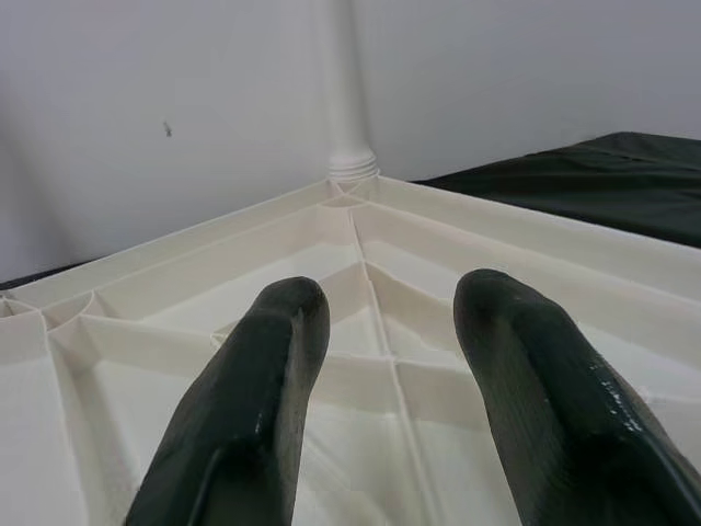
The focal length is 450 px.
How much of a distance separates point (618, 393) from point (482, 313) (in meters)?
0.030

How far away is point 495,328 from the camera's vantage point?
7.9 cm

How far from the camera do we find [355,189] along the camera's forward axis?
0.476 m

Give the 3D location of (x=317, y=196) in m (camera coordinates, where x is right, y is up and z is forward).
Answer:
(-0.037, 0.064, 0.444)

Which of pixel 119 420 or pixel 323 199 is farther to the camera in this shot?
pixel 323 199

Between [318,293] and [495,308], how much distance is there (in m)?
0.035

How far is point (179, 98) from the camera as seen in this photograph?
421 mm

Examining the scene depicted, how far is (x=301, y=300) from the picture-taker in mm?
83

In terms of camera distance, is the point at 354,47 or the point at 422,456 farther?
the point at 354,47

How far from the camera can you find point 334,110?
1.551 ft

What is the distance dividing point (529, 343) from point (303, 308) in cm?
3.8

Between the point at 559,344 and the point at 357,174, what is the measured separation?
1.436 feet

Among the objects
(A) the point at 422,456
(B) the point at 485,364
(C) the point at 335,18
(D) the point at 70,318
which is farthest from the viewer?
(C) the point at 335,18

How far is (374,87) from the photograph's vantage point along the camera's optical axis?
48.7 cm

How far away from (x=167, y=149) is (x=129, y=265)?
13.9 cm

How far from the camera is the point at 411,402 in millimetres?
191

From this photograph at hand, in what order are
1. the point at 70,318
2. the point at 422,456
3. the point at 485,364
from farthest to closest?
the point at 70,318 → the point at 422,456 → the point at 485,364

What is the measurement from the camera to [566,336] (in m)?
0.067

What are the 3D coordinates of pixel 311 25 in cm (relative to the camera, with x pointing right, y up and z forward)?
(-4.2, 23.4, 44.2)

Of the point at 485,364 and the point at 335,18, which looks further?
the point at 335,18

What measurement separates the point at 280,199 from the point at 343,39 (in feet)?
0.572

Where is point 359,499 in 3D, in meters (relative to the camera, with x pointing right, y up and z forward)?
(0.002, -0.081, 0.152)

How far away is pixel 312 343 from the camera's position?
84 millimetres
